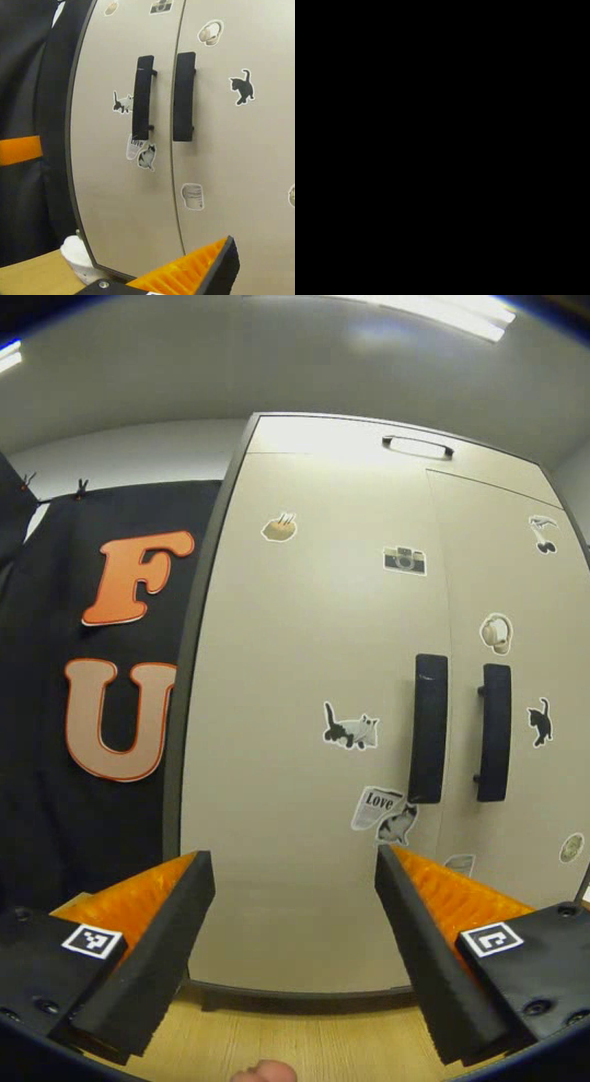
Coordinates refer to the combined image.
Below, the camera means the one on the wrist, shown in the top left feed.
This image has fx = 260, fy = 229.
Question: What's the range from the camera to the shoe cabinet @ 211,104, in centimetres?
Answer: 38 centimetres

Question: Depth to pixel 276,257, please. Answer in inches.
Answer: 14 inches

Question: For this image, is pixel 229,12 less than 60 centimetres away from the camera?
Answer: yes

